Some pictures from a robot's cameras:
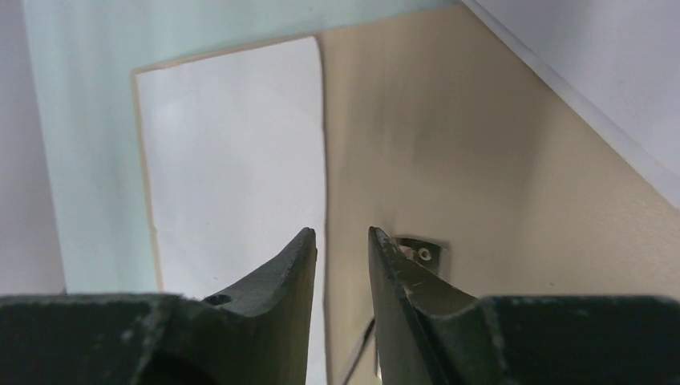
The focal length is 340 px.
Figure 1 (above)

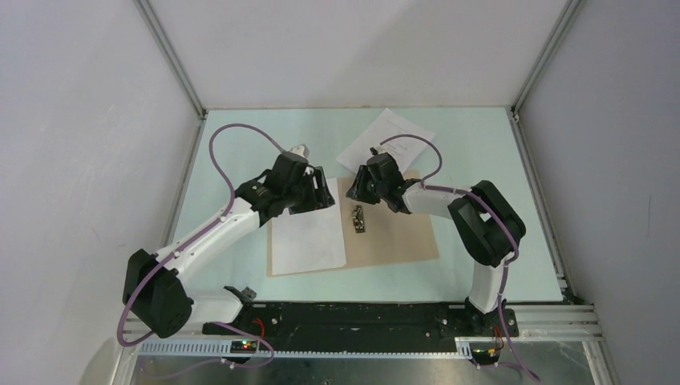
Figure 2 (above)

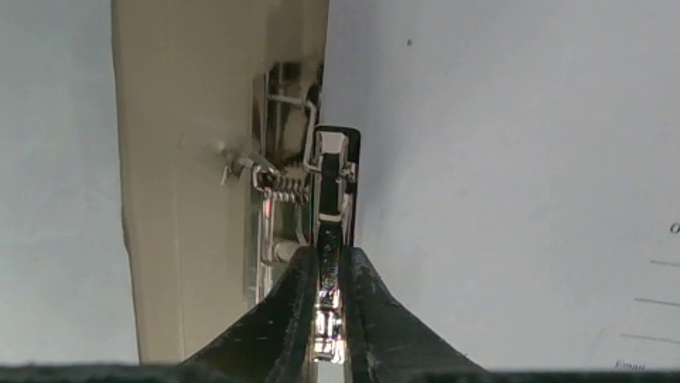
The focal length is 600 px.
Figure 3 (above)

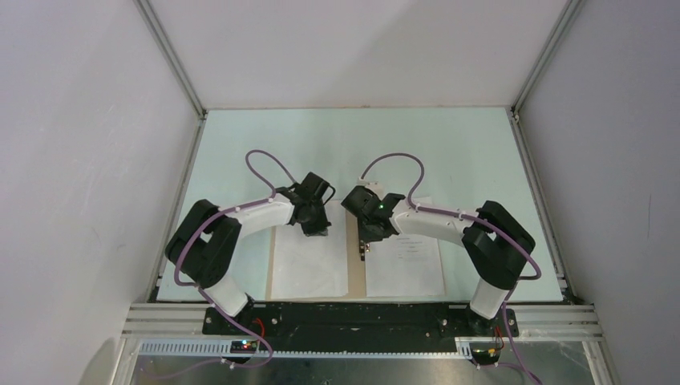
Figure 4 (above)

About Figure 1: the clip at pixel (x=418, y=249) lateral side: Right
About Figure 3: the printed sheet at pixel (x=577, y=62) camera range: 14 centimeters
